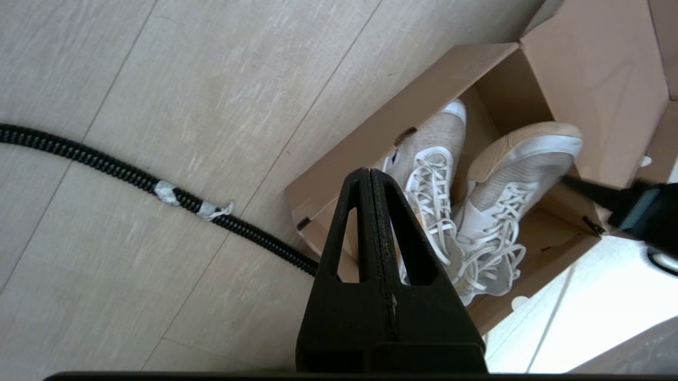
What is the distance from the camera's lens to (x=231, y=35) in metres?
0.400

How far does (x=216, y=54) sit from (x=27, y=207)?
0.292 meters

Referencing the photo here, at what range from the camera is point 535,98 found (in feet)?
1.375

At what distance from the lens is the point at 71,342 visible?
48.6cm

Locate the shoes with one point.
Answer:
(431, 174)

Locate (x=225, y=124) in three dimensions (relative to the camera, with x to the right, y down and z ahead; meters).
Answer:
(-0.142, -0.090, 0.435)

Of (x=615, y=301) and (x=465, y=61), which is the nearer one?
(x=465, y=61)

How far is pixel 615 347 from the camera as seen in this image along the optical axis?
80.7cm

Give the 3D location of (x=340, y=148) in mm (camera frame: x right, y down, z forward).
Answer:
(4, -62, 461)

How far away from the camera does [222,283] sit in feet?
1.682

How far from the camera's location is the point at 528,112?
451 mm

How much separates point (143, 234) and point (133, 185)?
0.072 meters

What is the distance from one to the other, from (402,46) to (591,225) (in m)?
0.360

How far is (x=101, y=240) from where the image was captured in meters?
0.448

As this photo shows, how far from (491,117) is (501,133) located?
0.102 ft

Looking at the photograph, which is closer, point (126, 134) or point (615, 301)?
point (126, 134)

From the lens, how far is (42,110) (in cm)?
38.2
